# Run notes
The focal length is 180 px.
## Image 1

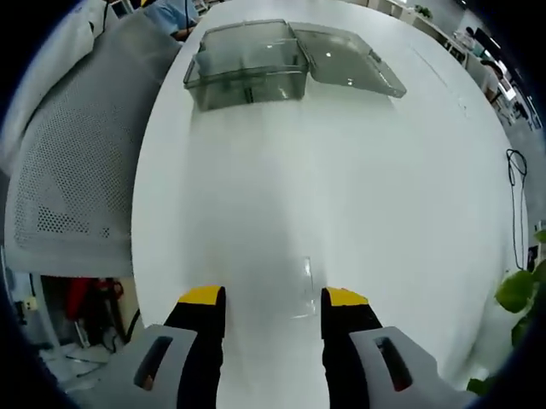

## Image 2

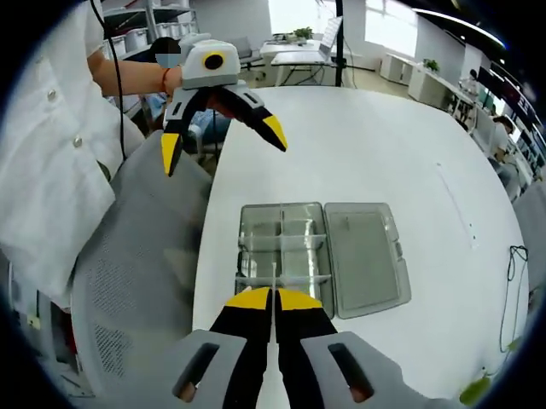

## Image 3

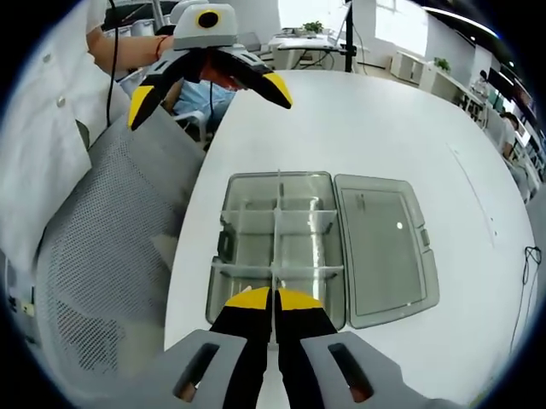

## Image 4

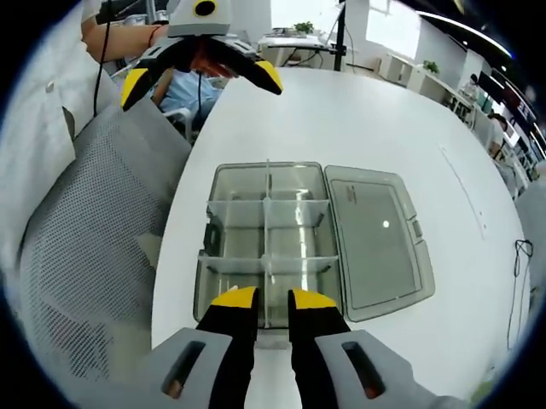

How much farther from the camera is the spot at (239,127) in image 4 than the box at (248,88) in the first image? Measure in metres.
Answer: 0.18 meters
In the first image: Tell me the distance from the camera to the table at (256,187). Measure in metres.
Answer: 0.14 meters
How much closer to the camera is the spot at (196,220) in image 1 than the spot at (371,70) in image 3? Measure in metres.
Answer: 2.68 meters
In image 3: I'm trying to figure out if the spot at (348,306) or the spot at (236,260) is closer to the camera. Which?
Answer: The spot at (348,306)
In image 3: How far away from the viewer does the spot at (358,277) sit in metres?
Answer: 0.15 meters
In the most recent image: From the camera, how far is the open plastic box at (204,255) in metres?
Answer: 0.14 meters
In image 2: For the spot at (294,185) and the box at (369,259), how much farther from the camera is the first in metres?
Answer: 0.11 meters
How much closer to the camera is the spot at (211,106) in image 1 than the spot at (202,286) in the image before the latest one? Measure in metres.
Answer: 0.03 meters
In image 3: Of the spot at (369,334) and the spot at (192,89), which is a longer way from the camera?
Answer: The spot at (192,89)
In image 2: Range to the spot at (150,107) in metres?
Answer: 0.74 meters
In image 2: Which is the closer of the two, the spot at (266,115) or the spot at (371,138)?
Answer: The spot at (266,115)
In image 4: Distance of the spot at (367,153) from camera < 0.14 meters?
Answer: No
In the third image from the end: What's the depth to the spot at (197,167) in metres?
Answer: 0.33 meters
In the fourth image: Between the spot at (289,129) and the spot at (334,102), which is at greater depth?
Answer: The spot at (334,102)
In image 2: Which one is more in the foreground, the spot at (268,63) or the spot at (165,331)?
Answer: The spot at (165,331)
